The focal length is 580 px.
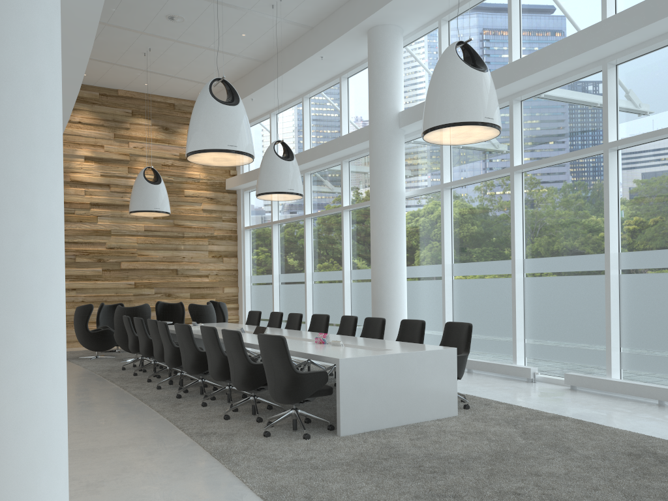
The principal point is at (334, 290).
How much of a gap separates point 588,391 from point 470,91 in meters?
4.18

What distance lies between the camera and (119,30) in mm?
11770

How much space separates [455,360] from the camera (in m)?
6.17

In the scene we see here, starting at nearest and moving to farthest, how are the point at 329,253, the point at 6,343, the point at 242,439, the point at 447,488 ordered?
the point at 6,343, the point at 447,488, the point at 242,439, the point at 329,253

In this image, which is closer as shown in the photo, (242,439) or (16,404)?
(16,404)

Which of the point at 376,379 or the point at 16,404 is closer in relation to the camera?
the point at 16,404

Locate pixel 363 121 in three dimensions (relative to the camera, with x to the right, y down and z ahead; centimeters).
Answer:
(64, -363, 1239)

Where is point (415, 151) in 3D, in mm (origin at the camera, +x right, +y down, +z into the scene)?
(1555, -2638, 10987)

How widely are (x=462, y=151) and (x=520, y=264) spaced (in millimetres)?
2377

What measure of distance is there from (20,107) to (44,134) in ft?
0.52

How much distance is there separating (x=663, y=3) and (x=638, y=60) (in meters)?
0.91

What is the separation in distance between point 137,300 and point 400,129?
8.68m

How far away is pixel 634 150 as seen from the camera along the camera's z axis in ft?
23.8

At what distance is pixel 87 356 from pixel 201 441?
8261 mm

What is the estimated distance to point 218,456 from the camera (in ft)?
15.7

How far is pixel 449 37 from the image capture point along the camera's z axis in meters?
10.2

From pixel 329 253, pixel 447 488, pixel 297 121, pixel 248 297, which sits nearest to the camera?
pixel 447 488

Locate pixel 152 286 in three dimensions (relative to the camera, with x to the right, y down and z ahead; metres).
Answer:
(-4.89, -0.12, 15.56)

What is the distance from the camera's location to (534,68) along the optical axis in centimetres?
790

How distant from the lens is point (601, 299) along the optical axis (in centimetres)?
767

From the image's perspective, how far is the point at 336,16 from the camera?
11.0m

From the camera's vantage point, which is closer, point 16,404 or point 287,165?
point 16,404

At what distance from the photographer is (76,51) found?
4.09m
